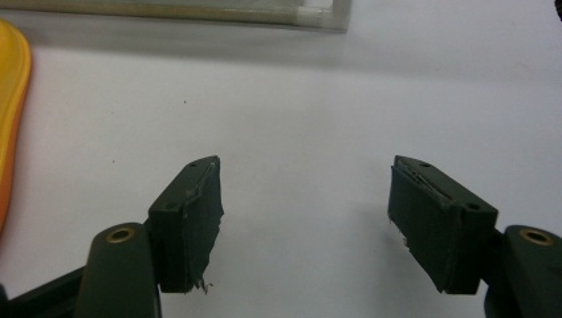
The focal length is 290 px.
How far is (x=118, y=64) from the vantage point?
0.598 feet

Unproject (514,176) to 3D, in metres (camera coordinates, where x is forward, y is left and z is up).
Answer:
(0.124, -0.102, -0.008)

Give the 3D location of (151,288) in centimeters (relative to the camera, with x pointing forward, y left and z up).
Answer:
(5.0, 2.2, -2.3)

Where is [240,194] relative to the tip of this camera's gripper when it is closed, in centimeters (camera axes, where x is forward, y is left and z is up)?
(1.5, 2.6, -0.9)

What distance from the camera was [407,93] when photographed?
15.3cm

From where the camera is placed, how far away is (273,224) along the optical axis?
0.119 metres

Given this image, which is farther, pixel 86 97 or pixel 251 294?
pixel 86 97

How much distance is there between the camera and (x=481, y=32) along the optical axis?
0.178m

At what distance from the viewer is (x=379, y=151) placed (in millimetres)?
135

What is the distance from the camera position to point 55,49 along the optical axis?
19.6 centimetres

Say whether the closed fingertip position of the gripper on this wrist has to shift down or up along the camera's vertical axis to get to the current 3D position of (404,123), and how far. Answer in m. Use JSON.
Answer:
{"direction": "up", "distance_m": 0.024}

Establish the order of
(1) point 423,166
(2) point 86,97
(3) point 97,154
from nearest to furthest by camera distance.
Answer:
(1) point 423,166, (3) point 97,154, (2) point 86,97

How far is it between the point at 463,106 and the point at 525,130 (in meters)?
0.029

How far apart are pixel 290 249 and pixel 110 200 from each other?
8.4 centimetres

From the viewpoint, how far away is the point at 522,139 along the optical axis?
134 millimetres

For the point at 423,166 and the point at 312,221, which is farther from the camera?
the point at 312,221

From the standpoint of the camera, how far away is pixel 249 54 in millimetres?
179

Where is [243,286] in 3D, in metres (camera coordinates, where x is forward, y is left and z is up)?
(0.107, 0.014, -0.048)

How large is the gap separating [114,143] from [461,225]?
0.152m

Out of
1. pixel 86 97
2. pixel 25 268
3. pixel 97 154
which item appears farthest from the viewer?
pixel 86 97

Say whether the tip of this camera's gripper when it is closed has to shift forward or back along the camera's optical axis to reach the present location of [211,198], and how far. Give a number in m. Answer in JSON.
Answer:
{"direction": "back", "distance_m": 0.027}

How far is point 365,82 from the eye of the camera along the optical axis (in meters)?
0.160

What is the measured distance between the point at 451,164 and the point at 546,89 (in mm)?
77

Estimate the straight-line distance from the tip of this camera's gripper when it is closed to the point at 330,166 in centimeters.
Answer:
2.5

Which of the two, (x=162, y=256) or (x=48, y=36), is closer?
(x=162, y=256)

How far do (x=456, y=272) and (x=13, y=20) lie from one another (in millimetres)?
316

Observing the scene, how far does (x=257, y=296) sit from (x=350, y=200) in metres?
0.053
